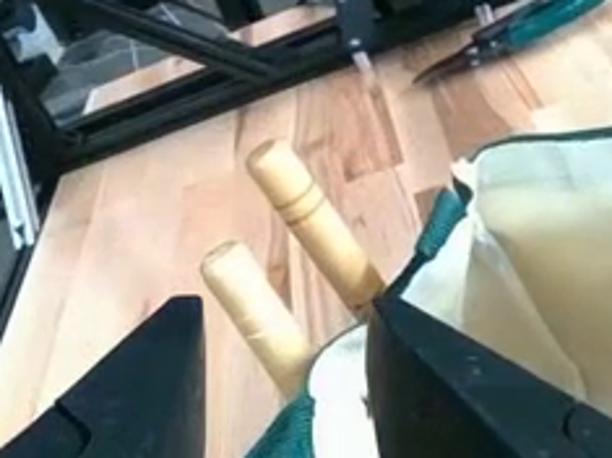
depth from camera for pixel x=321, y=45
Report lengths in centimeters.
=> Approx. 76.1 centimeters
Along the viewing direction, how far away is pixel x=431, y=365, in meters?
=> Approx. 0.084 meters
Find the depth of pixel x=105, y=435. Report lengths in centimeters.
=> Approx. 6.7 centimeters
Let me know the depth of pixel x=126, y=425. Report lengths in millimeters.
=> Approx. 69 millimeters
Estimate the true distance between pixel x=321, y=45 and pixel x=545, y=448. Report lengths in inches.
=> Approx. 28.2 inches
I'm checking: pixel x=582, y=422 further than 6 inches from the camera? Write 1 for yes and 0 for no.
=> 0
